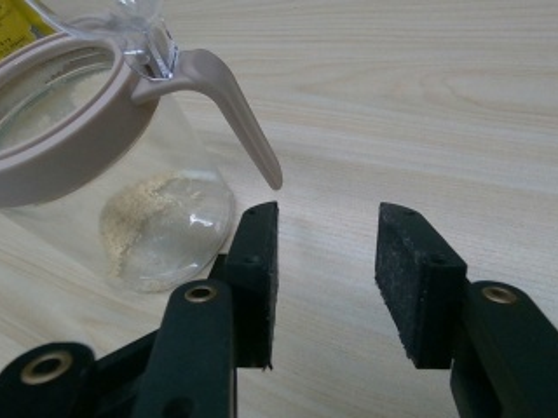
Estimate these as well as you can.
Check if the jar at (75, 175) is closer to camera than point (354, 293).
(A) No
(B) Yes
B

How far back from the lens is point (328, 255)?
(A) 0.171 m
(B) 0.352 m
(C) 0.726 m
A

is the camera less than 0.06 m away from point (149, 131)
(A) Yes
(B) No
B

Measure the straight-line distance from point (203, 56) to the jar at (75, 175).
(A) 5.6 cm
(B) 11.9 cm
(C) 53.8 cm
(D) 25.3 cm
A

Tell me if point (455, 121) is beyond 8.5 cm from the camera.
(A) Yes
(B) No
A

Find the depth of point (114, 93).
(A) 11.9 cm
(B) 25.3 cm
A

